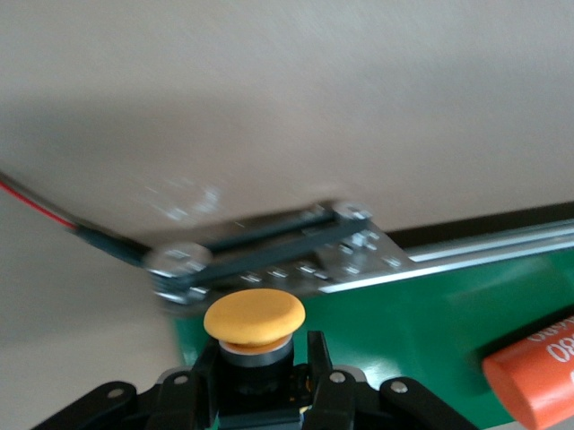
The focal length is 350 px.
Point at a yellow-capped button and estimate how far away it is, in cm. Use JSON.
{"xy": [249, 318], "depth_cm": 12.9}
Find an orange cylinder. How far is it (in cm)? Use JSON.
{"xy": [529, 374], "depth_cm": 20.9}
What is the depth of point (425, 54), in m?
0.211
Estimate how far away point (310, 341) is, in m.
0.147
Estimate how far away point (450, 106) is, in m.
0.227
